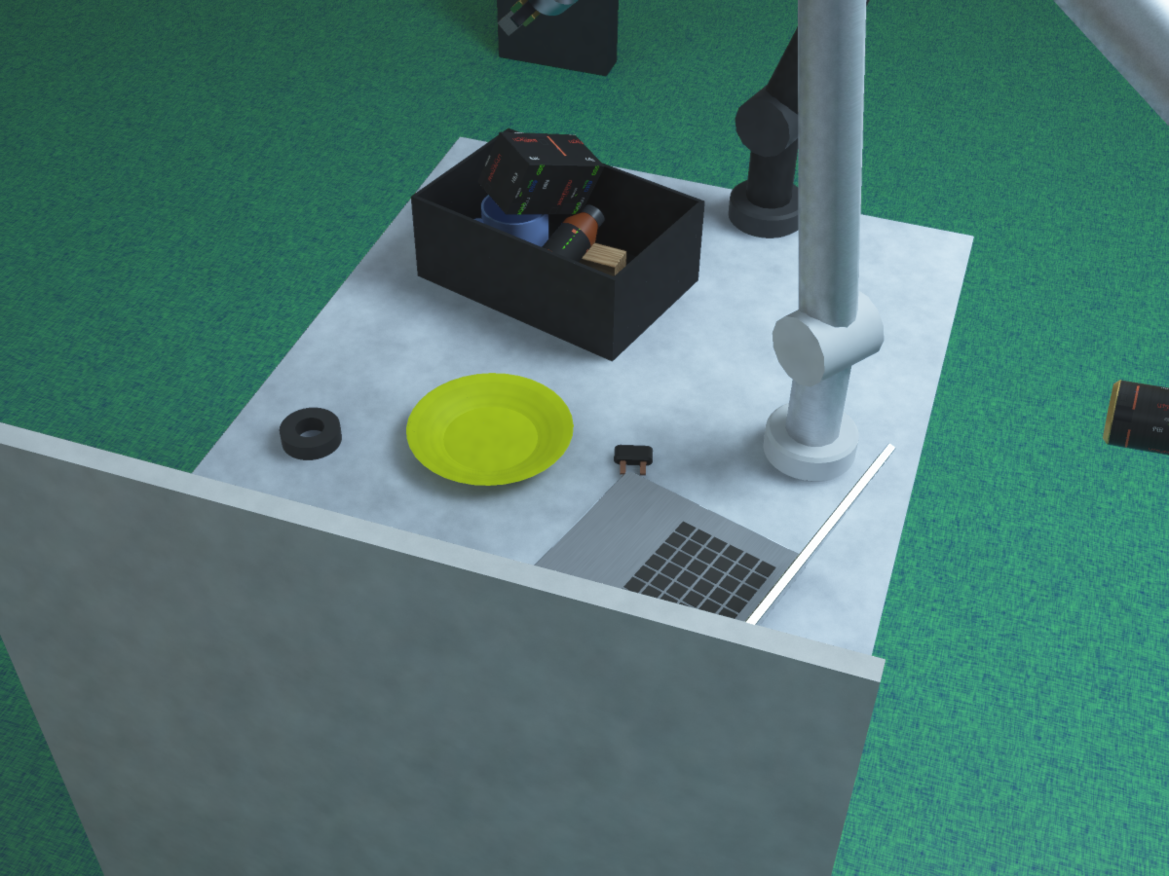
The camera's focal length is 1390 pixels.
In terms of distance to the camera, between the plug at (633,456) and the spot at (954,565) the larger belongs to the spot at (954,565).
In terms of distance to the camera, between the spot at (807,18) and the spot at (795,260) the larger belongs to the spot at (795,260).
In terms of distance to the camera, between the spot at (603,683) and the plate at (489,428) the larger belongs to the plate at (489,428).
